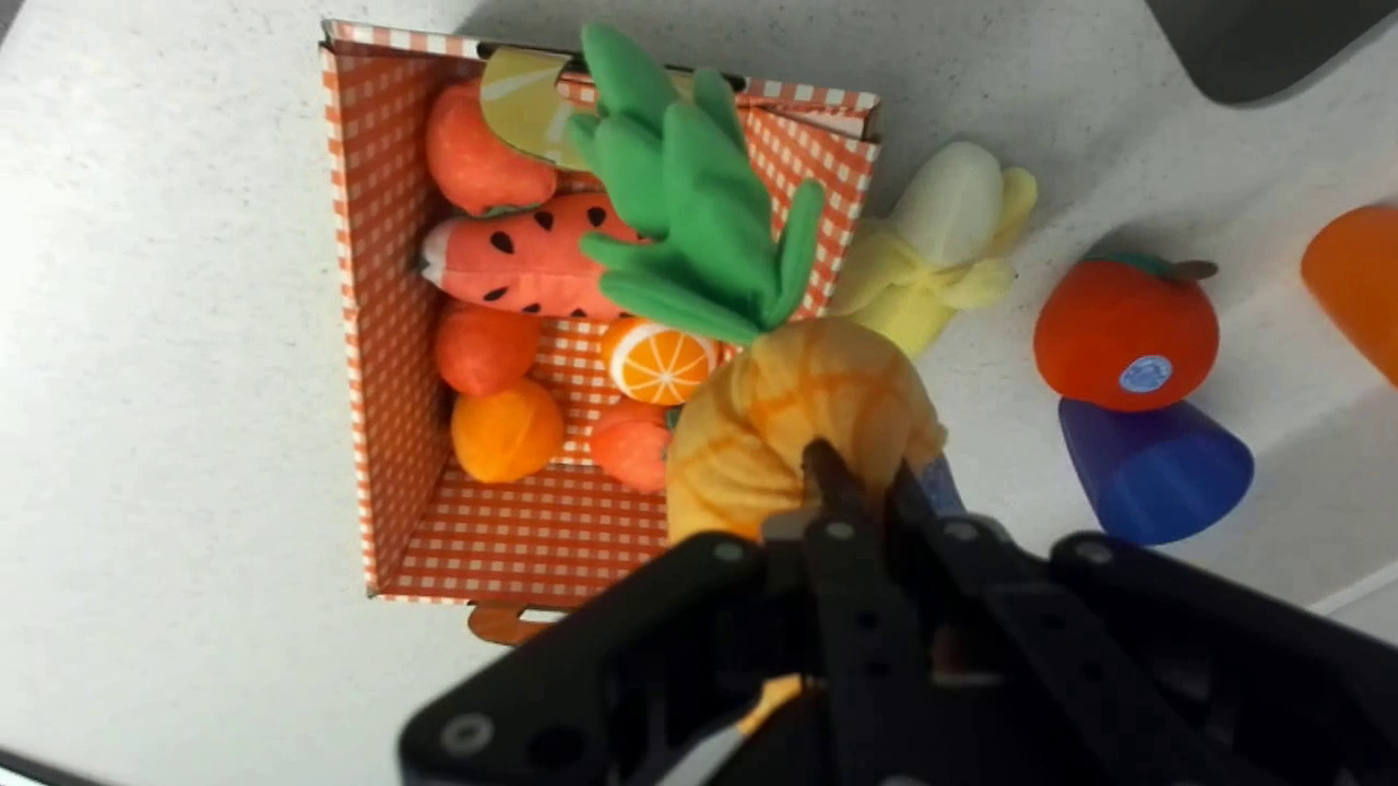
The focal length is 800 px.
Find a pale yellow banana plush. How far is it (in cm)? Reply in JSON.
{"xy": [924, 271], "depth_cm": 34.9}
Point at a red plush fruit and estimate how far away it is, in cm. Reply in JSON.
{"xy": [628, 440], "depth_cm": 39.5}
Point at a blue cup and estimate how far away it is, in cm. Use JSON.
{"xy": [1162, 465], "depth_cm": 37.9}
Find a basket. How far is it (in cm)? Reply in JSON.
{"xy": [511, 547], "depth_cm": 40.9}
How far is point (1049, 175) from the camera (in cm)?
38.3
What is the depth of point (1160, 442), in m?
0.379
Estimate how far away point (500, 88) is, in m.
0.240
